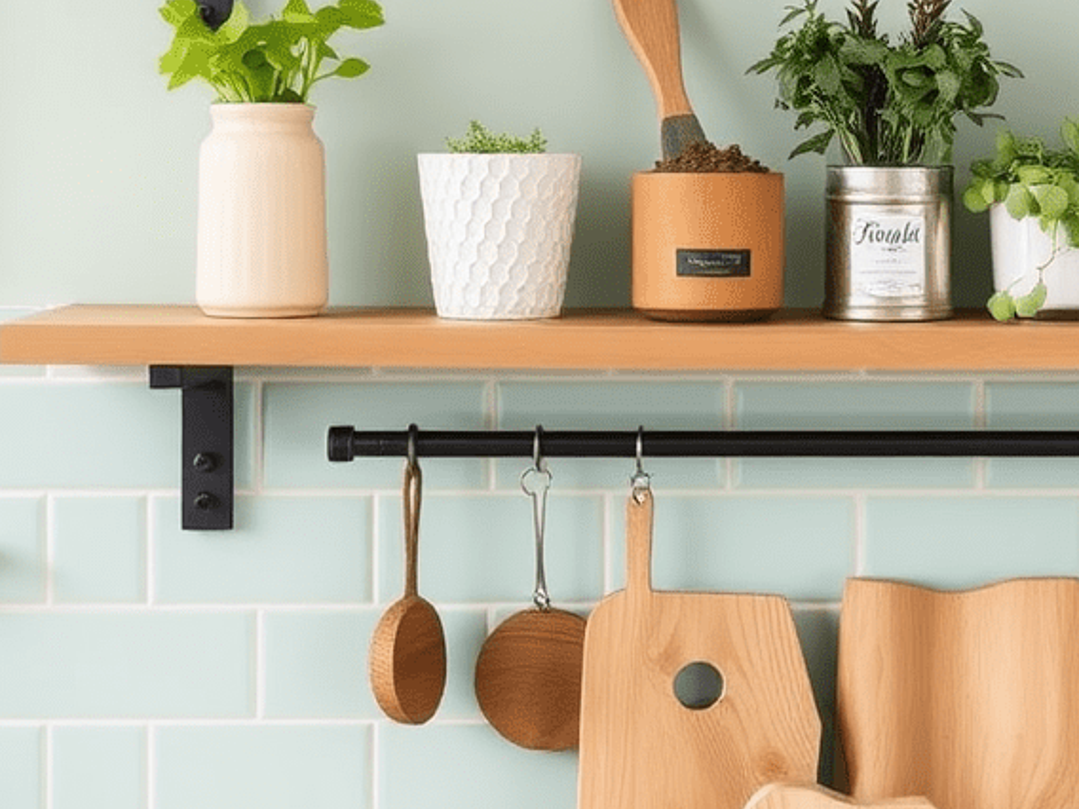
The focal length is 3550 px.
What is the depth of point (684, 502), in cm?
221.3
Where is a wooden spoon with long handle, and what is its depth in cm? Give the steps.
Location: (411, 625)
Opposite edges: (407, 726), (411, 439)
Size in pixels = √((411 − 407)² + (726 − 439)²) = 287 px
Actual size ≈ 17.3 cm
Depth = focal length × actual size / size in pixels = 3550 × 17.3 / 287 = 214.0 cm
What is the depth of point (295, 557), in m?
2.21
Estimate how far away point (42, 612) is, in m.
2.21
